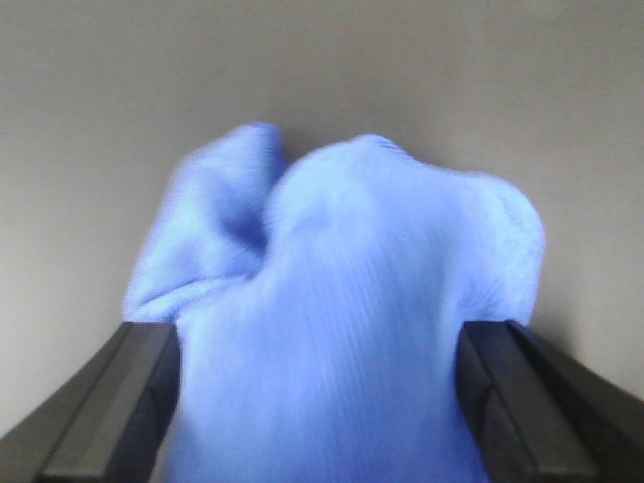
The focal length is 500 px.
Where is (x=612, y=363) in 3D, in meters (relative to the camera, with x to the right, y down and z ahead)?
(0.079, 0.038, 0.137)

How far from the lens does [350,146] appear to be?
141 mm

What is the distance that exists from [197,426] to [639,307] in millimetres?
120

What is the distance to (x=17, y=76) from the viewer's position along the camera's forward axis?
0.579 ft

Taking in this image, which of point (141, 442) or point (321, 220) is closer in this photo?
point (141, 442)

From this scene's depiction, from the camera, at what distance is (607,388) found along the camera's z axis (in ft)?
0.274

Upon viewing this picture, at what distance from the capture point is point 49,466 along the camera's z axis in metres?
0.068

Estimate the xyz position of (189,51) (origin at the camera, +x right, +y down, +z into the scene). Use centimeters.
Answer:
(-4.4, -5.9, 16.9)

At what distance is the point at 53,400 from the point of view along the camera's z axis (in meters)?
0.081

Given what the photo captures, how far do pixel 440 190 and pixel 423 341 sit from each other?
3.4 centimetres

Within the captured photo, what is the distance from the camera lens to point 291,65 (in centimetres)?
16.4

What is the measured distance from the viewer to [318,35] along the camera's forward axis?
164 mm

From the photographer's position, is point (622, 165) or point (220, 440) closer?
point (220, 440)

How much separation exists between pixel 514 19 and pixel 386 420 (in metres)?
0.126

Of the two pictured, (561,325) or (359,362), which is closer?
(359,362)

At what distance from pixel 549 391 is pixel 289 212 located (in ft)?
0.234

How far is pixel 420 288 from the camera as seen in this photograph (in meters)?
0.112

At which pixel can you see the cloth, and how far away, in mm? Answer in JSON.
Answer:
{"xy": [332, 303], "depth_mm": 110}
